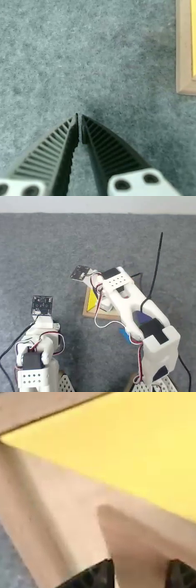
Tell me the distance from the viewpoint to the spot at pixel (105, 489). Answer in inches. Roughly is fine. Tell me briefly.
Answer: Approximately 5 inches.
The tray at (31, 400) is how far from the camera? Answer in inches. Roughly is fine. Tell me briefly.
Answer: 4 inches or so.
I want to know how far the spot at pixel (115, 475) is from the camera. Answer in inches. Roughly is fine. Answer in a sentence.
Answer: I'd estimate 5 inches.
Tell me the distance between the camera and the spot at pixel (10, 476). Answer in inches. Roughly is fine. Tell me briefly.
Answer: 5 inches from the camera.
